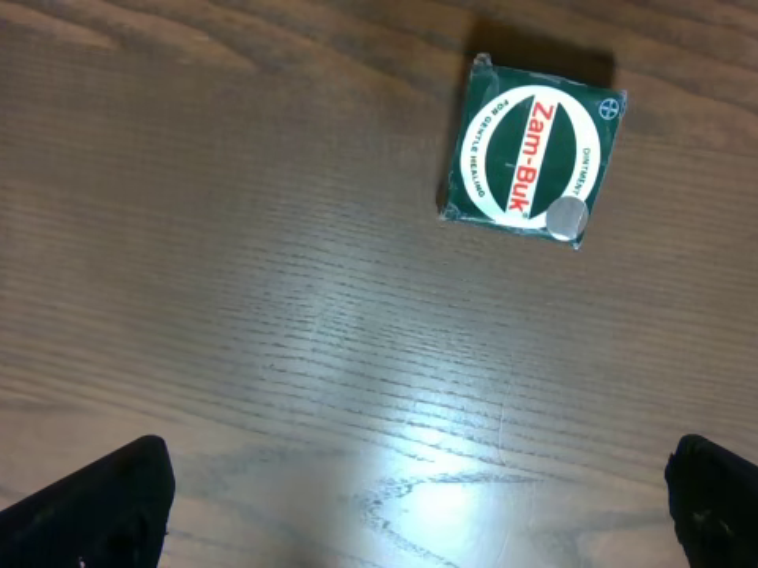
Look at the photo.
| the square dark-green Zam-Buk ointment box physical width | 6.0 centimetres |
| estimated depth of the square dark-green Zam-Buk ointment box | 20.0 centimetres |
